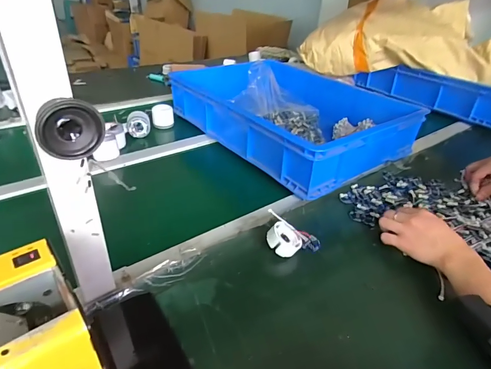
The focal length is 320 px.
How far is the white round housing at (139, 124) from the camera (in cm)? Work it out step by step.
Endpoints: (138, 110), (138, 138)
True span: about 7.5 cm
Apparent span = 138 - 110 = 28 px
Distance = focal length * true span / apparent span = 320 * 7.5 / 28 = 85.7 cm
